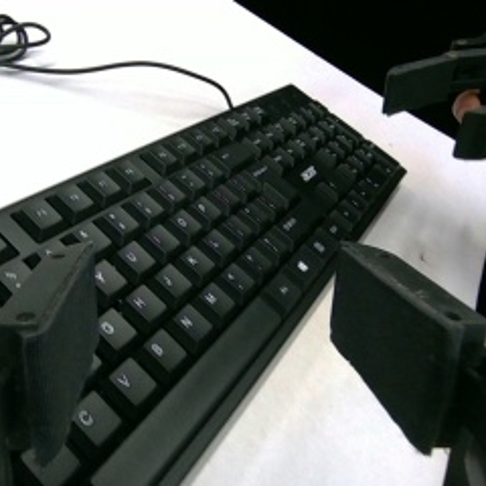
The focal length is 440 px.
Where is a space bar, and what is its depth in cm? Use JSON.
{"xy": [136, 464], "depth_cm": 14.2}
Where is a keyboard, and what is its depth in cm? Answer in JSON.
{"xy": [213, 217], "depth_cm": 23.2}
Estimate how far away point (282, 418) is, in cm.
19.3
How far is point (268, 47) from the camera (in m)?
0.492
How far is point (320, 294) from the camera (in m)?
0.251
